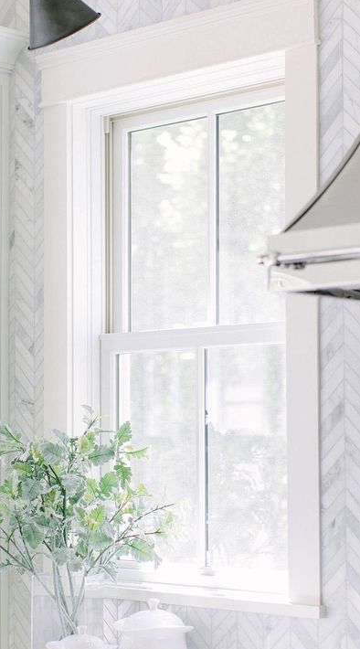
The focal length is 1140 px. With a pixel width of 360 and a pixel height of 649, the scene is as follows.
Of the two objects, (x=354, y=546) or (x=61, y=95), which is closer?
(x=354, y=546)

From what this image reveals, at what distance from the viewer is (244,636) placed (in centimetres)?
268

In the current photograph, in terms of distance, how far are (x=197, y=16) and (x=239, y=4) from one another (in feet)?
0.42

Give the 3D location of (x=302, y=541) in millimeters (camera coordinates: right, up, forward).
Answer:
(278, -492, 2575)

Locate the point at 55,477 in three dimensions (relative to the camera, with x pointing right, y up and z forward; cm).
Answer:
(-30, -37, 275)

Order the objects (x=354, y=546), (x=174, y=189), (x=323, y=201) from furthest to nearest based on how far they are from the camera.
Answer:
(x=174, y=189), (x=354, y=546), (x=323, y=201)

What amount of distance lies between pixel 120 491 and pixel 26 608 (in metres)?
0.49

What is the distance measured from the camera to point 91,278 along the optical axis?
3163 millimetres

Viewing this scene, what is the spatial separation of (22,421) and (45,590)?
1.96ft

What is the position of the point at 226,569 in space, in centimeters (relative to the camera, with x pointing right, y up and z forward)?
(12, -61, 284)

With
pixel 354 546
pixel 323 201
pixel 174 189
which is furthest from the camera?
pixel 174 189

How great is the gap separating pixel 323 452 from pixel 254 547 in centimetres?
37

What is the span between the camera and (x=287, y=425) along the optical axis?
8.63 feet

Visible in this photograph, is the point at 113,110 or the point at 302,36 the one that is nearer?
the point at 302,36

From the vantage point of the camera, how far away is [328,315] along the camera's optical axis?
2592 millimetres

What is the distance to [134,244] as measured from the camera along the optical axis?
3.14 metres

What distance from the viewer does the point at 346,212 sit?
1676 mm

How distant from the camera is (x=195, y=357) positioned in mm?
2945

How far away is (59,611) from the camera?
276 centimetres

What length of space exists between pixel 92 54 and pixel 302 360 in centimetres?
107

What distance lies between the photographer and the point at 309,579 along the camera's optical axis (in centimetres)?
256

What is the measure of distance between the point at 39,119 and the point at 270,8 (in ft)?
2.71

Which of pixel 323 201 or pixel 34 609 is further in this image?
pixel 34 609
